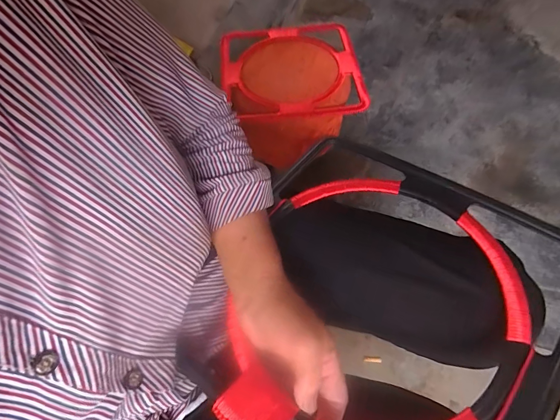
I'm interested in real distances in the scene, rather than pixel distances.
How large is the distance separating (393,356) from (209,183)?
599 millimetres

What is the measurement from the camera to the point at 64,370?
224 millimetres

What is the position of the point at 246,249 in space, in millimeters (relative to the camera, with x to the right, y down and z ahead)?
(-31, 37, 314)

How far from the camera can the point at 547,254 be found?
0.86 metres

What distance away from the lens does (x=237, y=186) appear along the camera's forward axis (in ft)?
1.09

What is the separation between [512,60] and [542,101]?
0.675 feet

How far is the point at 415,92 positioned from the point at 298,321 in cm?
107.3

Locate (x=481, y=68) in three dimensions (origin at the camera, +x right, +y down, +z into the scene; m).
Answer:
(0.760, -0.535, 1.268)

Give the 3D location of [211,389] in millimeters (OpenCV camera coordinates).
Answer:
(-60, 156, 293)

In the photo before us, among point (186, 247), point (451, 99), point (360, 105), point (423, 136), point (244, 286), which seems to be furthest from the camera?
point (451, 99)

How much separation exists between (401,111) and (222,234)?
1.00 metres

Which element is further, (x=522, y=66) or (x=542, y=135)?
(x=522, y=66)

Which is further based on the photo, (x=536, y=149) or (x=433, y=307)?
(x=536, y=149)

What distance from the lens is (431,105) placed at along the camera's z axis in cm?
114.2

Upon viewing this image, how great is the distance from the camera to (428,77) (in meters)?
1.20

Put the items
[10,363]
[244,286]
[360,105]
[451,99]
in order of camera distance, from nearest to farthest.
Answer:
1. [10,363]
2. [244,286]
3. [360,105]
4. [451,99]

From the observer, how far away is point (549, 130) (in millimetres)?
1061

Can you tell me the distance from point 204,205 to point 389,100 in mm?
1003

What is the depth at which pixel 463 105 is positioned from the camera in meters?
1.16

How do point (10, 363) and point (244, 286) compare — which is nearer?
point (10, 363)

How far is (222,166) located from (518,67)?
1.33 m

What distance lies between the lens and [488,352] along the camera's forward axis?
320 mm

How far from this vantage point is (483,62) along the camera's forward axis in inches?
49.62
